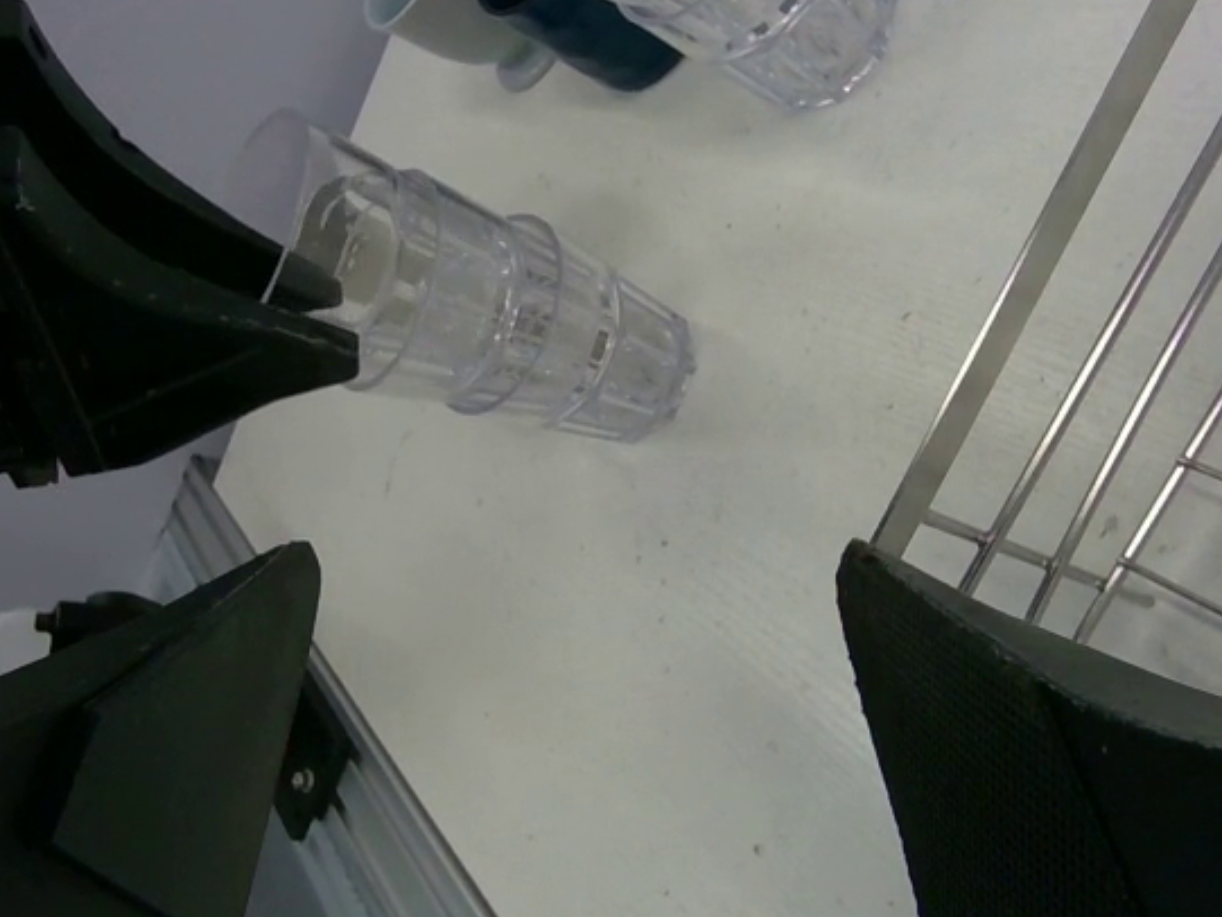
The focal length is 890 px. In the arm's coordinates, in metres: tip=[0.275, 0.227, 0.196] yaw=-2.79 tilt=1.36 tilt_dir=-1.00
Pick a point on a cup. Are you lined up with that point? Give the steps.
Cup: at (419, 1)
Where the gripper would land, going straight down: (1015, 652)
Error right in the picture ≈ -0.202 m
Error up in the picture ≈ 0.348 m
Picture right, in the arm's axes = (cos(yaw), sin(yaw)) = (cos(-2.79), sin(-2.79)) = (-0.939, -0.344)
Picture up, in the arm's axes = (-sin(yaw), cos(yaw)) = (0.344, -0.939)
Move = error right × picture right + error up × picture up = -0.202 × (-0.939, -0.344) + 0.348 × (0.344, -0.939) = (0.309, -0.257) m
Goal = tip + move = (0.275, 0.227) + (0.309, -0.257) = (0.584, -0.030) m
Distance to move = √(0.309² + (-0.257)²) = 0.402 m
Lined up (within 0.02 m)? 0.402 ≥ 0.02, so no
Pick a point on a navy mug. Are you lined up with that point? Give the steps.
Navy mug: at (579, 25)
Where the gripper would land, going straight down: (1015, 652)
Error right in the picture ≈ -0.118 m
Error up in the picture ≈ 0.292 m
Picture right, in the arm's axes = (cos(yaw), sin(yaw)) = (cos(-2.79), sin(-2.79)) = (-0.939, -0.344)
Picture up, in the arm's axes = (-sin(yaw), cos(yaw)) = (0.344, -0.939)
Move = error right × picture right + error up × picture up = -0.118 × (-0.939, -0.344) + 0.292 × (0.344, -0.939) = (0.211, -0.234) m
Goal = tip + move = (0.275, 0.227) + (0.211, -0.234) = (0.486, -0.007) m
Distance to move = √(0.211² + (-0.234)²) = 0.315 m
Lined up (within 0.02 m)? 0.315 ≥ 0.02, so no
